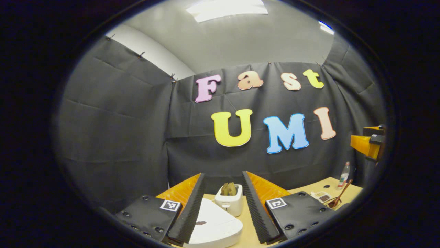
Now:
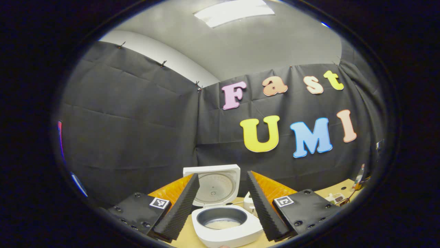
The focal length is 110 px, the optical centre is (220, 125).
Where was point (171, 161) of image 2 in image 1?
[140, 154]
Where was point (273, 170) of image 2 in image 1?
[245, 165]
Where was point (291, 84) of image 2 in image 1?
[268, 79]
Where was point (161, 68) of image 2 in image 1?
[138, 59]
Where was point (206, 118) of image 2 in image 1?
[178, 111]
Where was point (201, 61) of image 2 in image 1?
[181, 54]
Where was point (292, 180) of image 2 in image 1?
[266, 176]
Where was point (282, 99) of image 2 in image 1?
[256, 93]
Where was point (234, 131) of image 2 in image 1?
[206, 124]
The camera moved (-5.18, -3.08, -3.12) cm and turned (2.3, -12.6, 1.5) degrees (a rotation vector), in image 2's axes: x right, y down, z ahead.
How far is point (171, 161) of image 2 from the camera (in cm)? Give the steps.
Match in image 1: (140, 154)
Lens distortion: too large to triangulate
Depth by eye ≈ 90.1 cm
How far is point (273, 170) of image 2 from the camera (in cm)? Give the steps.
Match in image 1: (245, 165)
Lens distortion: too large to triangulate
Depth by eye ≈ 73.5 cm
